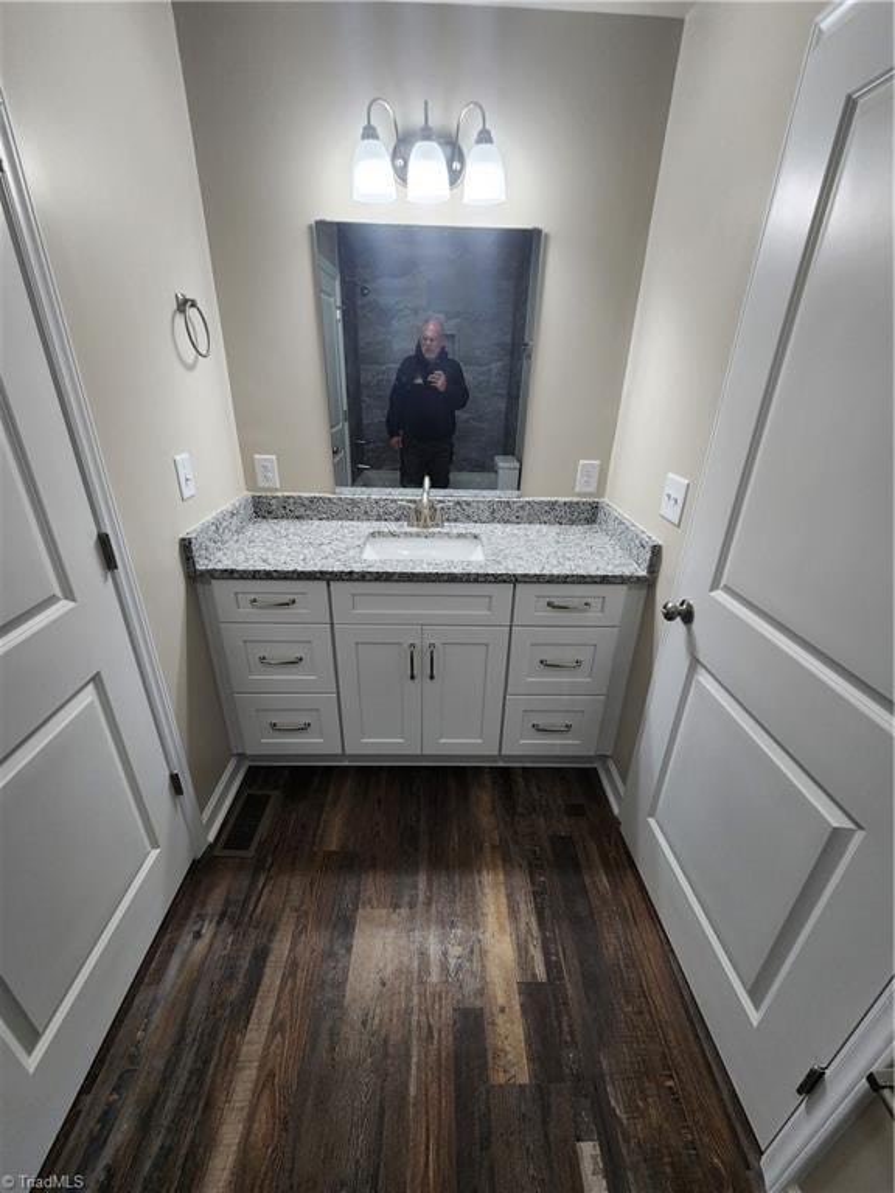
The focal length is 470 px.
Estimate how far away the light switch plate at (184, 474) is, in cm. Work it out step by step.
Endpoints: (180, 453), (190, 499)
Actual size ~ 13.7 cm
Size in pixels = sqrt((190 - 180)**2 + (499 - 453)**2) = 47 px
Depth = focal length * actual size / size in pixels = 470 * 13.7 / 47 = 137.0 cm
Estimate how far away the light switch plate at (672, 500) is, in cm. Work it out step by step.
Endpoints: (679, 475), (668, 523)
Actual size ~ 13.8 cm
Size in pixels = sqrt((679 - 668)**2 + (523 - 475)**2) = 49 px
Depth = focal length * actual size / size in pixels = 470 * 13.8 / 49 = 132.4 cm
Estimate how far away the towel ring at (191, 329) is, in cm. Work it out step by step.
Endpoints: (178, 292), (208, 358)
Actual size ~ 21.4 cm
Size in pixels = sqrt((208 - 178)**2 + (358 - 292)**2) = 72 px
Depth = focal length * actual size / size in pixels = 470 * 21.4 / 72 = 139.7 cm
